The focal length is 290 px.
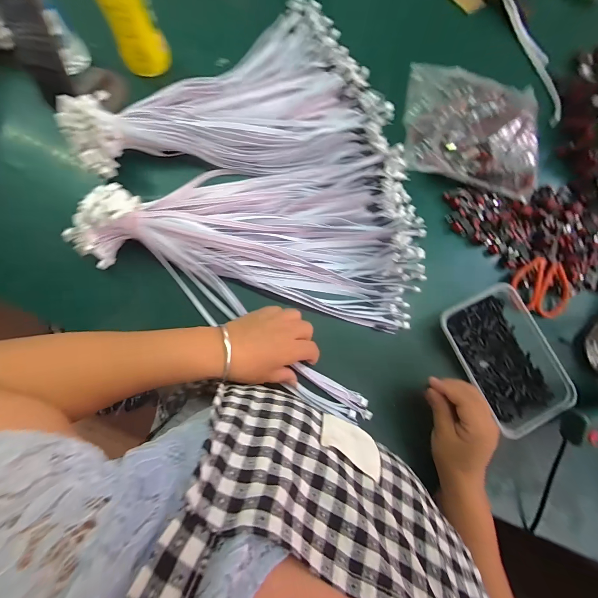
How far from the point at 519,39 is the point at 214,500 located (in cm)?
74.3

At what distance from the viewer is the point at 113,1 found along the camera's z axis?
0.348 metres

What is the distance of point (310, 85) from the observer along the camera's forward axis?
42.3 centimetres

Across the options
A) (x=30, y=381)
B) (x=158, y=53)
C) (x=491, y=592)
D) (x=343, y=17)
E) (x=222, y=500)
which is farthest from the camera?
(x=343, y=17)

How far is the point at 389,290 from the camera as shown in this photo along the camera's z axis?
1.265ft

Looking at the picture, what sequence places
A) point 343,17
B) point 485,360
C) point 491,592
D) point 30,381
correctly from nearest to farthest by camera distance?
point 30,381
point 491,592
point 485,360
point 343,17

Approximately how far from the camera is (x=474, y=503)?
0.300 metres

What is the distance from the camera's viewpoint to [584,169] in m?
0.421

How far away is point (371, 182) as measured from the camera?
39.6 centimetres

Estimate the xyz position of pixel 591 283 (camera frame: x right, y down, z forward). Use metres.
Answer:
(0.388, -0.020, 0.381)

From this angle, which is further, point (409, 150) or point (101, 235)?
point (409, 150)

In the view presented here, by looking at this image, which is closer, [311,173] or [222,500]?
[222,500]

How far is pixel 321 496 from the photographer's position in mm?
205

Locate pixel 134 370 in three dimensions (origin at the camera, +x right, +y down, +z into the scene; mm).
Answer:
(-147, 64, 257)

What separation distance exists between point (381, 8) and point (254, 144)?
46.6 cm

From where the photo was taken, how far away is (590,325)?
372mm

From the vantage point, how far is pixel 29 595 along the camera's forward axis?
10.2 cm

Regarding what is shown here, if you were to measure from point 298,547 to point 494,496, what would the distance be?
32.2 cm

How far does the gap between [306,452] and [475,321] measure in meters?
0.280

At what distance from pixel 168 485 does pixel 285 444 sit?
8.4 centimetres

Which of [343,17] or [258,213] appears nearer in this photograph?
[258,213]

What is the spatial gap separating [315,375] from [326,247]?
0.169 meters

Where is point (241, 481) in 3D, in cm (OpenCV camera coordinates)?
(-3.6, 11.6, 18.3)
